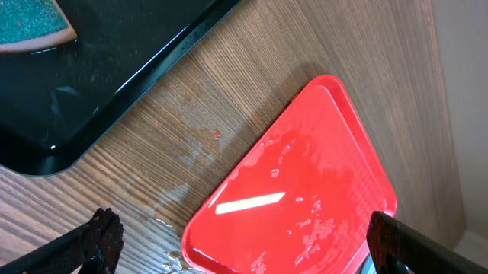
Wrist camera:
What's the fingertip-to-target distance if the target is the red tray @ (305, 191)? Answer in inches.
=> I'd put it at 11.8 inches.
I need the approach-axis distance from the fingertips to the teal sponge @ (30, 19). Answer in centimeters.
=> 9.6 centimeters more.
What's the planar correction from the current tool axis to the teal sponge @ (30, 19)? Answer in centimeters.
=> Go 13.0 centimeters to the left and 7.1 centimeters up.
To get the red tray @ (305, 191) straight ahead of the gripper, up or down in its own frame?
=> For pointing at the red tray @ (305, 191), the required vertical shift in the tool frame is down.
